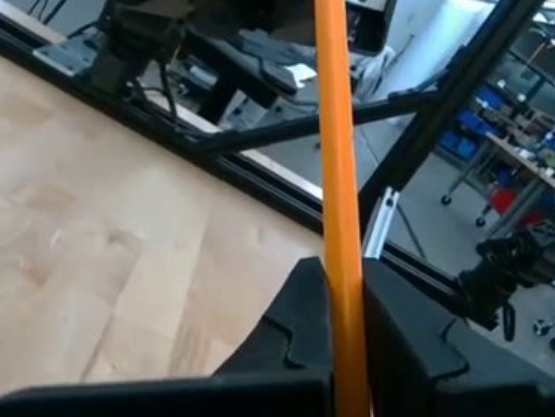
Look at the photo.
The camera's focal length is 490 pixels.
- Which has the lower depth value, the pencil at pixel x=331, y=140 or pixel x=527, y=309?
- The pencil at pixel x=331, y=140, it seems.
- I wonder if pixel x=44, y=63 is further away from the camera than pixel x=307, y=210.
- no
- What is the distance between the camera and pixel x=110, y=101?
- Depth: 58.5 centimetres.
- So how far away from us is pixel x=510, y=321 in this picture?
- It's about 71.8 centimetres away.
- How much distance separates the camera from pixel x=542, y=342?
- 346.5 centimetres from the camera.
